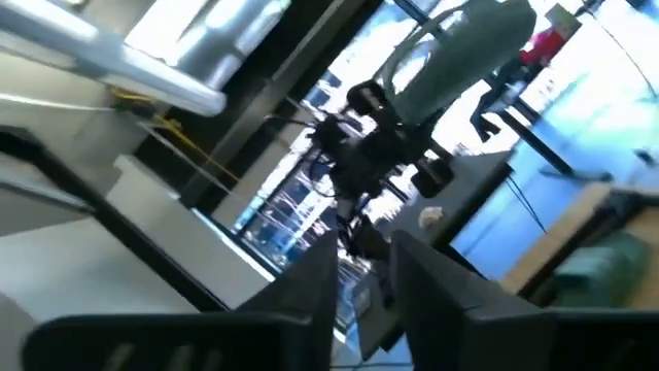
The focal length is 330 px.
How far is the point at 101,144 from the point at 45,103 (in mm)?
744

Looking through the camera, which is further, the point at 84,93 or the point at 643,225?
the point at 84,93

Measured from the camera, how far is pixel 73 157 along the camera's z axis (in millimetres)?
2640

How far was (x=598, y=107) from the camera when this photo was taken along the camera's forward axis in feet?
10.096

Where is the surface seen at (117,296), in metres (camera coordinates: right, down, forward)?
(-1.914, 0.958, 2.900)

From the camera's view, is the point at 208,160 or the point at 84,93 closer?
the point at 84,93

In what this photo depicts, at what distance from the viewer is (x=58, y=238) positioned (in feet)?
9.813

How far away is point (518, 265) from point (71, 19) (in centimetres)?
161.8

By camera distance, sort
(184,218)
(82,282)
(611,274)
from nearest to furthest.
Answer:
1. (611,274)
2. (82,282)
3. (184,218)

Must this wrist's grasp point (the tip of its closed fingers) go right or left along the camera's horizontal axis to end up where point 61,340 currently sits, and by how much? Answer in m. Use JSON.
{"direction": "left", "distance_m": 0.039}

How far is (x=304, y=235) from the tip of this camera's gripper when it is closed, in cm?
337.0

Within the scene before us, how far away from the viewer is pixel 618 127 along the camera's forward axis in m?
2.763

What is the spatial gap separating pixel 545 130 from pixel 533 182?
0.534 meters

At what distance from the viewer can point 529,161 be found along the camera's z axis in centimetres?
323.9

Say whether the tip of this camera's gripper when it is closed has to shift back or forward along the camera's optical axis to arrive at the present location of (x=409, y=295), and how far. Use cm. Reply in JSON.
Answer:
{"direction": "back", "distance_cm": 2.5}

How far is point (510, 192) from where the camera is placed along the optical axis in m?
3.254

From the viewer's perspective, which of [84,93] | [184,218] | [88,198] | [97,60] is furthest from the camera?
[184,218]

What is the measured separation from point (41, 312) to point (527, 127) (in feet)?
14.186

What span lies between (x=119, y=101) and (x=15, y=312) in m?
1.691

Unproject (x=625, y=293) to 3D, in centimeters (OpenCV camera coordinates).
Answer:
(48.4, 17.8, 55.3)

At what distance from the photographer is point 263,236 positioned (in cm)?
339.6

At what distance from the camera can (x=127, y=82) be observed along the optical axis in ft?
5.157

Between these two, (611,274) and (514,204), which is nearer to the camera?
(611,274)

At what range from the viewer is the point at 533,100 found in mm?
3178

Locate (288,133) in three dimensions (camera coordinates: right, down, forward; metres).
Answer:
(-0.471, -0.533, 3.338)

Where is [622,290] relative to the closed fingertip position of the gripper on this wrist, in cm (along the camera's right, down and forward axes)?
(46.8, 15.4, 44.4)

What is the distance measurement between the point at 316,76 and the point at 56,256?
2789 mm
